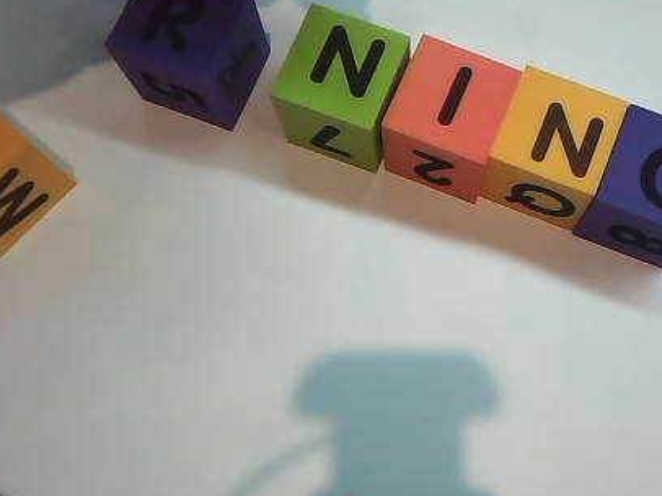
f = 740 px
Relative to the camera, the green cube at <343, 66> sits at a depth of 34 centimeters.
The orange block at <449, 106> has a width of 5 centimeters.
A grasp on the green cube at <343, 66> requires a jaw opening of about 5 centimeters.
